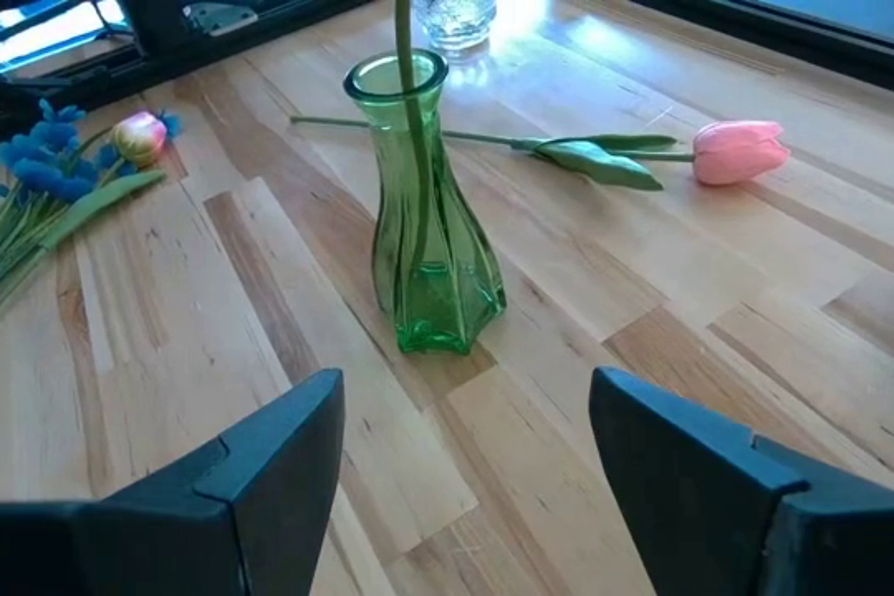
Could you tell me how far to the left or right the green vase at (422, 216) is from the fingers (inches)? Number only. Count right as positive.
-0.5
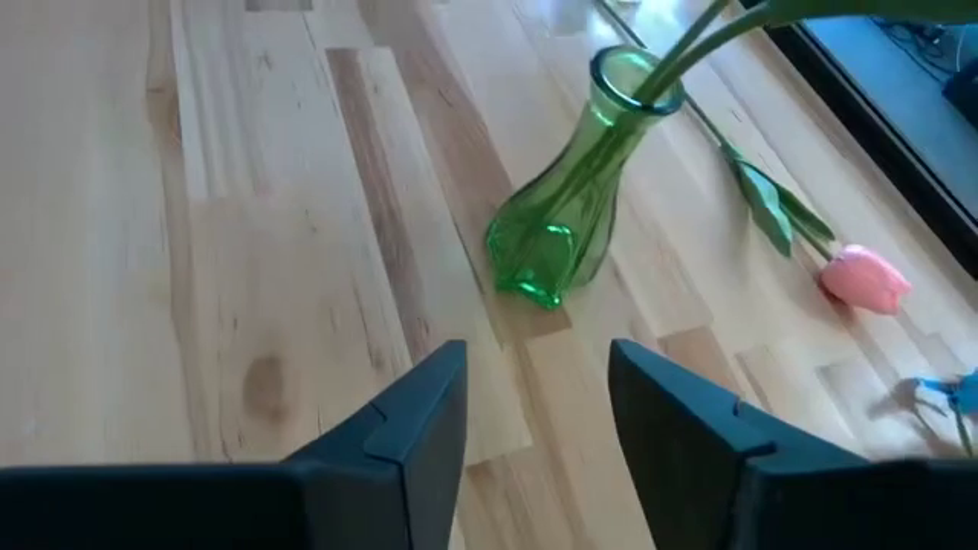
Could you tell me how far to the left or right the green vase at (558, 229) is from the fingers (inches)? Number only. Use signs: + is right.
+0.7
